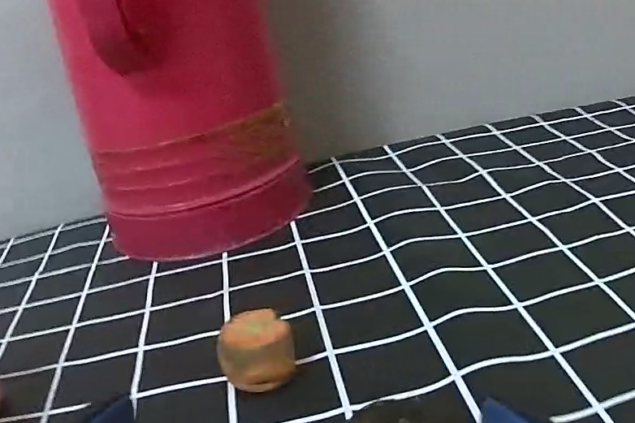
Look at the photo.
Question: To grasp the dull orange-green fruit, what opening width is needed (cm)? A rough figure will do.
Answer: 3cm.

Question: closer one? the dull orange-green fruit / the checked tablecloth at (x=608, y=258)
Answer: The dull orange-green fruit.

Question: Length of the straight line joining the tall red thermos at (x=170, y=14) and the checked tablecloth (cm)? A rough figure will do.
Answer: 27cm.

